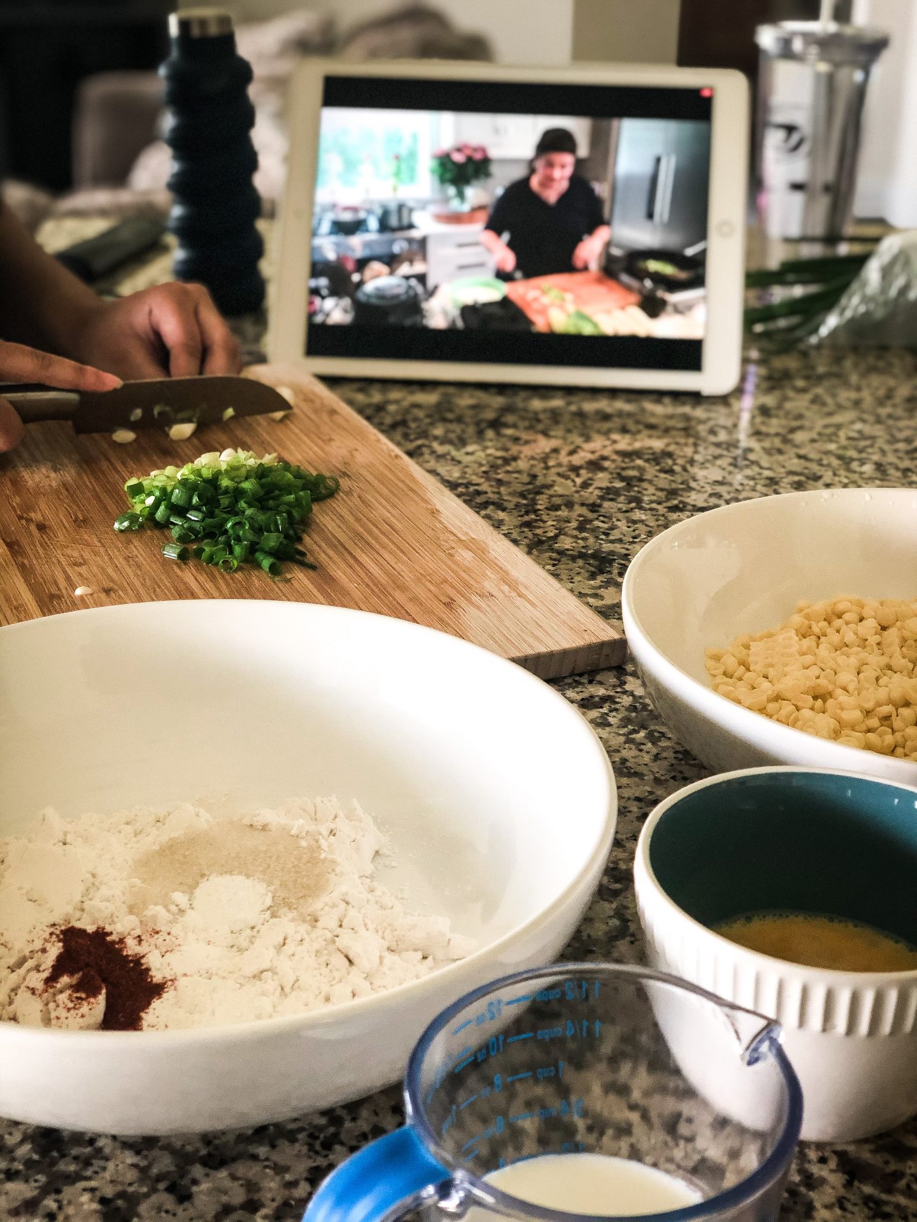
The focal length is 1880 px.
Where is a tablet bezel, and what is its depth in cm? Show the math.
Pixel: (539, 374)
Opposite edges: (279, 224), (741, 231)
Span in pixels = sqrt((741 - 279)**2 + (231 - 224)**2) = 462 px
Actual span ~ 25.1 cm
Distance = focal length * actual span / span in pixels = 1880 * 25.1 / 462 = 102.1 cm
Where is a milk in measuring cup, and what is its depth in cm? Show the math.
Pixel: (590, 1186)
Opposite edges: (484, 1180), (700, 1195)
Span in pixels = sqrt((700 - 484)**2 + (1195 - 1180)**2) = 217 px
Actual span ~ 6.5 cm
Distance = focal length * actual span / span in pixels = 1880 * 6.5 / 217 = 56.3 cm
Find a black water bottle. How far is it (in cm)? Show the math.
Pixel: (213, 160)
Opposite edges: (199, 9), (230, 314)
Span in pixels = sqrt((230 - 199)**2 + (314 - 9)**2) = 307 px
Actual span ~ 18.1 cm
Distance = focal length * actual span / span in pixels = 1880 * 18.1 / 307 = 110.8 cm
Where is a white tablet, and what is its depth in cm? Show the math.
Pixel: (514, 225)
Opposite edges: (283, 217), (741, 229)
Span in pixels = sqrt((741 - 283)**2 + (229 - 217)**2) = 458 px
Actual span ~ 24.8 cm
Distance = focal length * actual span / span in pixels = 1880 * 24.8 / 458 = 101.8 cm
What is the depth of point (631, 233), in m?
1.003
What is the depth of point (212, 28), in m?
1.082
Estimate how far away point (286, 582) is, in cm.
82.0
